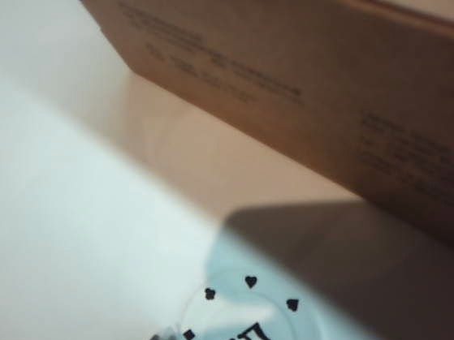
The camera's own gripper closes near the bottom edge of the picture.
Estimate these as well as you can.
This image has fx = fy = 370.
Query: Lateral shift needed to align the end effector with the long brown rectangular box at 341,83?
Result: Right 3.1 centimetres.
